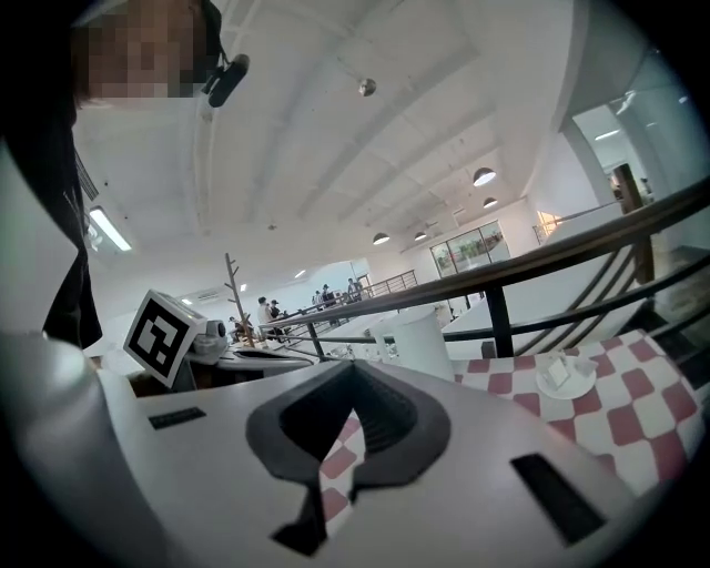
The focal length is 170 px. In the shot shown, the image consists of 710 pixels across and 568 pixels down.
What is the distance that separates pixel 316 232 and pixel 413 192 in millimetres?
3267

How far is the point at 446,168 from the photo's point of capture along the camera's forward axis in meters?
3.729

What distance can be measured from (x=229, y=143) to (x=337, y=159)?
6.748 feet

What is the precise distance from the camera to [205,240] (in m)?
3.211

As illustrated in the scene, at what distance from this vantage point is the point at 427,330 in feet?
1.331

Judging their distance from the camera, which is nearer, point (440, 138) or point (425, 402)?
point (425, 402)

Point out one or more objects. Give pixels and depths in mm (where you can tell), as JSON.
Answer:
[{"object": "tea bag", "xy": [563, 372]}, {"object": "kettle", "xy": [421, 344], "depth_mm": 406}]

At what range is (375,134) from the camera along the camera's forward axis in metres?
2.600

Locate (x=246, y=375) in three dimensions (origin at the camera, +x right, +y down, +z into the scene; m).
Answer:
(-0.105, 0.092, 0.130)

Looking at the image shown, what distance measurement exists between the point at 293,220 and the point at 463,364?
4922 millimetres

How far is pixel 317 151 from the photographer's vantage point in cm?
264.0

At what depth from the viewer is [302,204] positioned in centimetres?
400.7

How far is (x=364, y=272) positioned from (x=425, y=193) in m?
3.362

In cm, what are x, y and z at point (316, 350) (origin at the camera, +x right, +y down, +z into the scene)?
(-37.4, 66.0, 147.0)

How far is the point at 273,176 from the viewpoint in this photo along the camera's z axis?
2.759m

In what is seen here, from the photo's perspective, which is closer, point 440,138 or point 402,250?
point 440,138

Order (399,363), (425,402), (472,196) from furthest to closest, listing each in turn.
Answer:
(472,196), (399,363), (425,402)

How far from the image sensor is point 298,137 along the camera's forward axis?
7.116ft
